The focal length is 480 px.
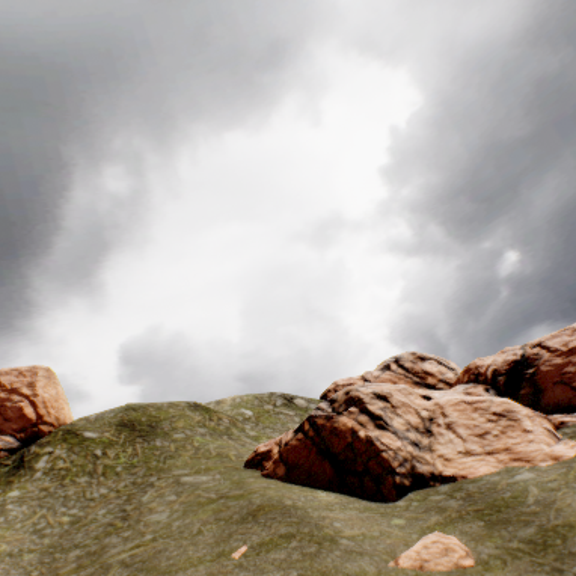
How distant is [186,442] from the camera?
3690 cm

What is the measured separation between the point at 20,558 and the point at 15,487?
11.7m

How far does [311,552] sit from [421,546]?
3.92 metres

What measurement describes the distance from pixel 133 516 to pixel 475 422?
19.3 metres

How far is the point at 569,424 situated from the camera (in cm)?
2359

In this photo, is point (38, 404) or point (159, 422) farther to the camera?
point (38, 404)

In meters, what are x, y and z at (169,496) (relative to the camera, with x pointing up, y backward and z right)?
(-12.26, -26.67, -6.82)

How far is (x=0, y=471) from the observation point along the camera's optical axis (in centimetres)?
3629

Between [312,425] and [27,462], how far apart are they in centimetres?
2379

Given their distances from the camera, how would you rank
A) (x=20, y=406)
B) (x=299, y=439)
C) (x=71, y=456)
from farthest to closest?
(x=20, y=406) → (x=71, y=456) → (x=299, y=439)

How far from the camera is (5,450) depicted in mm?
40942

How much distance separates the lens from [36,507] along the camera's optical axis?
96.0ft

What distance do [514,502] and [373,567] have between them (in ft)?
21.4

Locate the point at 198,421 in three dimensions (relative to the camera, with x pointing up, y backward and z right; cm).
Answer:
(-1220, -4186, -792)

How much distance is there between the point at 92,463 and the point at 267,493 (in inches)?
714

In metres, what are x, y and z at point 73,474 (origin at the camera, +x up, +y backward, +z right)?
(-13.70, -33.73, -15.48)

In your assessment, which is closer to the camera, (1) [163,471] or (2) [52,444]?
(1) [163,471]

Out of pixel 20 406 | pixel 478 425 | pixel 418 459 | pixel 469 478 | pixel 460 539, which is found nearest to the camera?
pixel 460 539

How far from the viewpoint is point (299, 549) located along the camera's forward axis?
16548 millimetres

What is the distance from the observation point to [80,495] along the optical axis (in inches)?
1201

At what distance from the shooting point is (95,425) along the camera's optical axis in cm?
4257

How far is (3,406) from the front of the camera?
4427 centimetres

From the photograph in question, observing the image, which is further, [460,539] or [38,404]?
[38,404]
